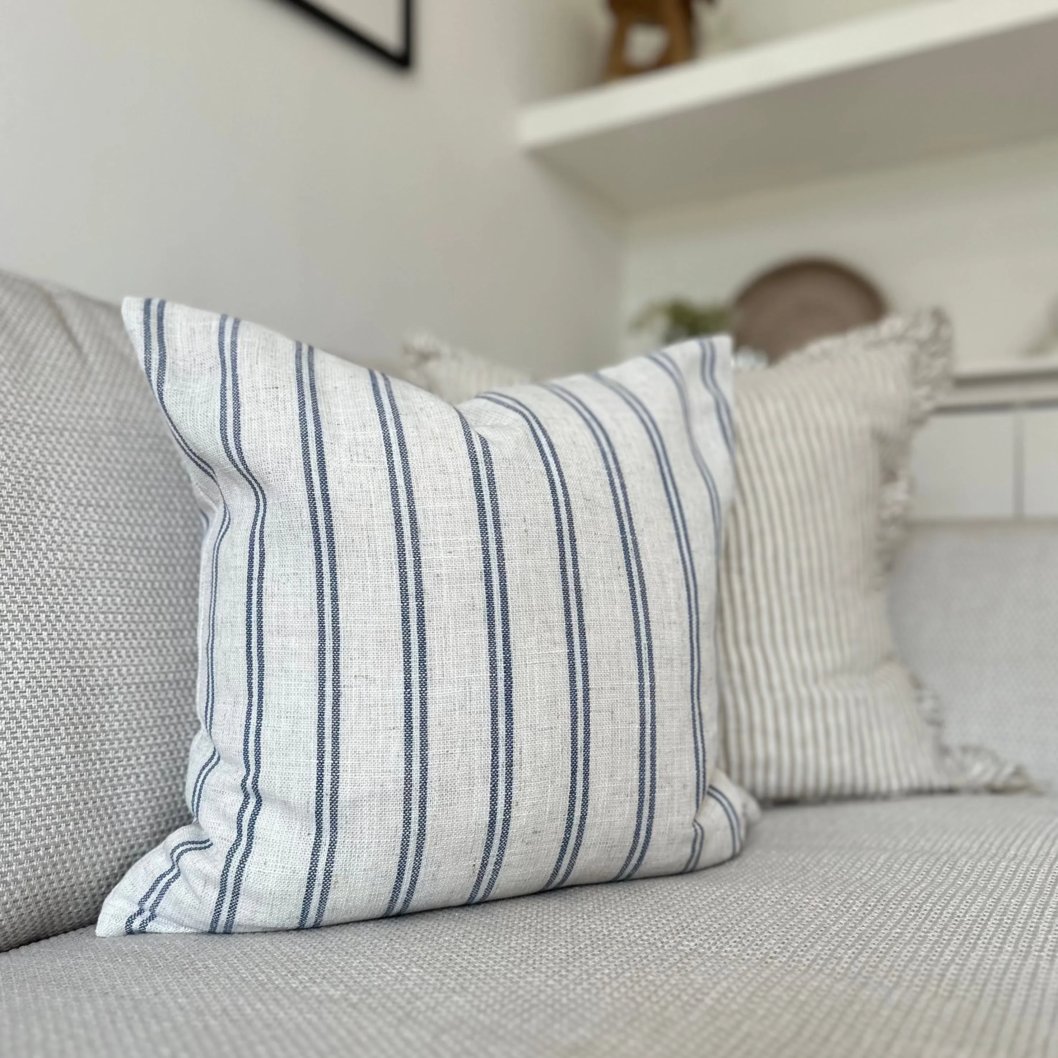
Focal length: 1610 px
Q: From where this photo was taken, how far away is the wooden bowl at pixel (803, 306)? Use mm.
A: 2801 mm.
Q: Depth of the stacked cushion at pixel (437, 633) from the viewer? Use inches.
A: 44.8 in.
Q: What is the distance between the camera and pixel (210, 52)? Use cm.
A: 185.5 cm.
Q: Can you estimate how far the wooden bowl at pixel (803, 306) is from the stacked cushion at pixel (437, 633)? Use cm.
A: 181.1 cm.
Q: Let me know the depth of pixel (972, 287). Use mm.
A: 2718 mm.
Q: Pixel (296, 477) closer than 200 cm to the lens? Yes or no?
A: Yes.
